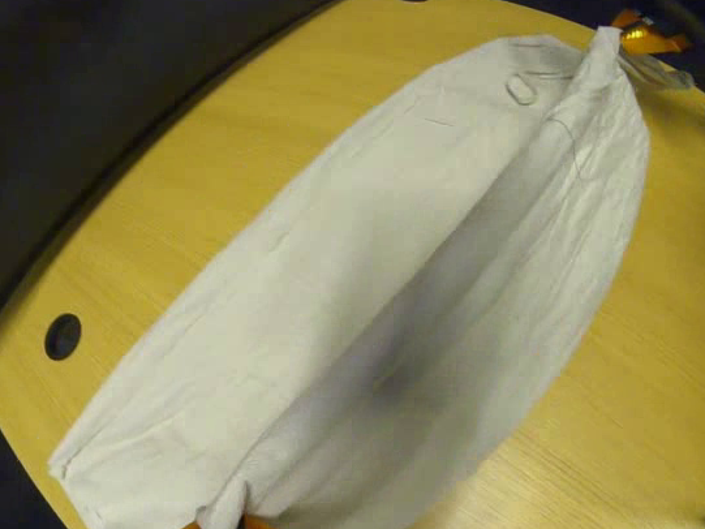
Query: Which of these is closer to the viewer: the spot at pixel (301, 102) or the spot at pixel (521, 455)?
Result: The spot at pixel (521, 455)
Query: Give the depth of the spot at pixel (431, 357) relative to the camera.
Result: 25.2 centimeters
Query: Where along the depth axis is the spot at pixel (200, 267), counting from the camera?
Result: 35.8 centimeters
